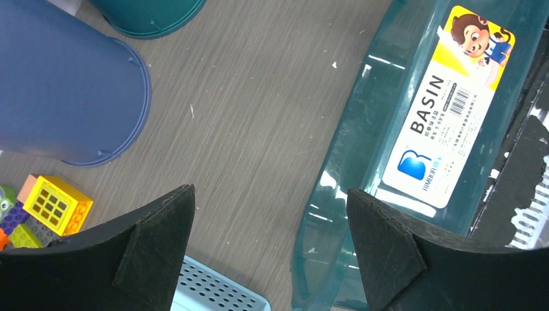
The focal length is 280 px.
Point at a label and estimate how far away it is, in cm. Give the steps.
Position in the image: (458, 85)
Endpoints: (411, 195), (484, 19)
Apparent size = √((484 - 411)² + (195 - 19)²) = 191 px
True size ≈ 12.3 cm
Depth = focal length · true size / apparent size = 280 · 12.3 / 191 = 18.0 cm
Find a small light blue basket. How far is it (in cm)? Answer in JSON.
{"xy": [206, 291], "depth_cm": 37.2}
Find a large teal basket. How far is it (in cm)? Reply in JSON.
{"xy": [144, 19], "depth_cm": 45.2}
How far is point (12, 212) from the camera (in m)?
0.493
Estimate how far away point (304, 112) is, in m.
0.427
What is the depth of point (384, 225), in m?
0.098
